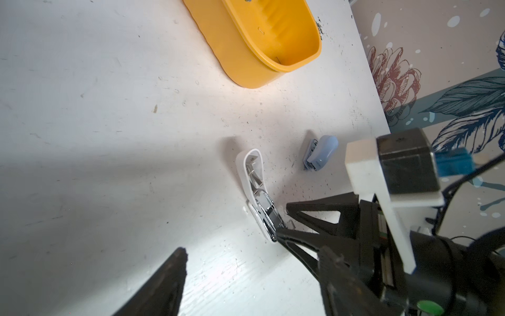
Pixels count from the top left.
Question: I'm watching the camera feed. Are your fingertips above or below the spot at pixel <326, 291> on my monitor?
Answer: above

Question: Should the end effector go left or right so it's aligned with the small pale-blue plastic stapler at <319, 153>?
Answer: right

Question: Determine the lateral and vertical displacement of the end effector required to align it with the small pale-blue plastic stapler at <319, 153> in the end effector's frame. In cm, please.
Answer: right 10.4, then down 2.9

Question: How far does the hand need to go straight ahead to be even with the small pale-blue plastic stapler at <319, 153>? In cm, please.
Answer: 17.2

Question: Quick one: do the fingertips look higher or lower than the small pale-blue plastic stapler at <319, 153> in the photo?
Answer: lower

